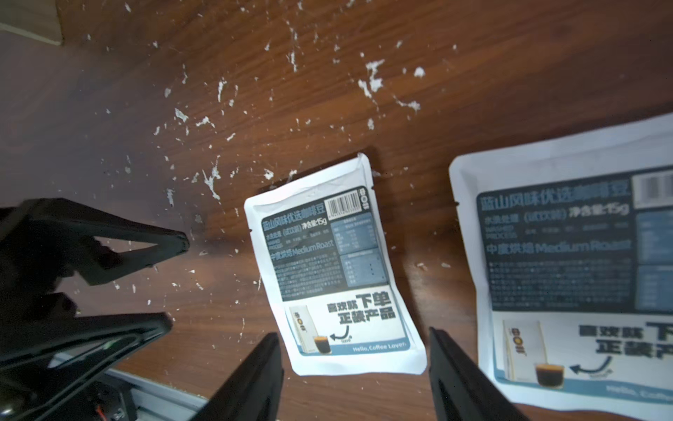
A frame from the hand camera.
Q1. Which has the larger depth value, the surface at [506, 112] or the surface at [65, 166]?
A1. My answer is the surface at [65, 166].

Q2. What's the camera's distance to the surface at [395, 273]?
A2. 147 millimeters from the camera.

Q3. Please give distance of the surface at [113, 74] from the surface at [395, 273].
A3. Estimated: 334 millimeters.

